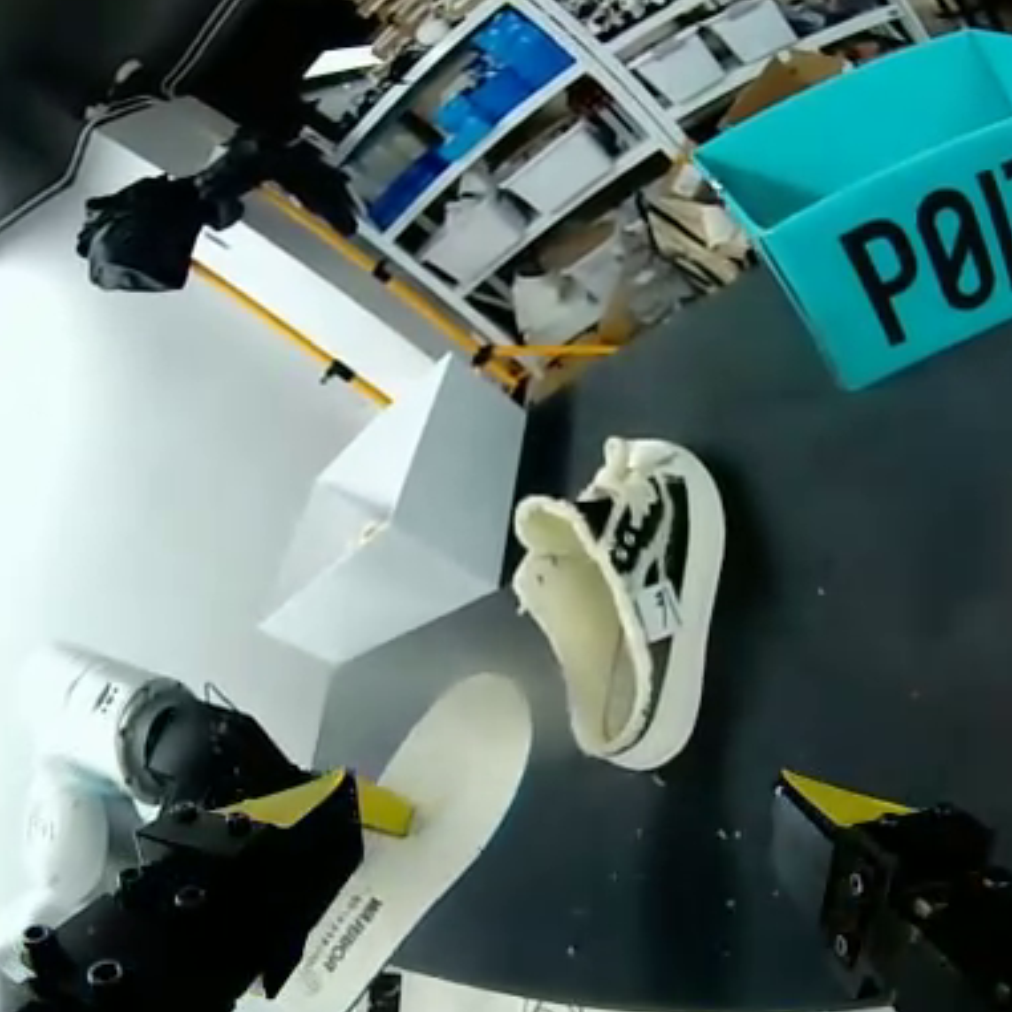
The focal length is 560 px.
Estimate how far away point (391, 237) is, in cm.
200.8
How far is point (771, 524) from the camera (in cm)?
38.8
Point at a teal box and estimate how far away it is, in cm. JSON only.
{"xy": [904, 224], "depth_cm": 25.8}
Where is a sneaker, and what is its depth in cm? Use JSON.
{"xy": [614, 580], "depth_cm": 33.3}
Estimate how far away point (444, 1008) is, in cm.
125.4
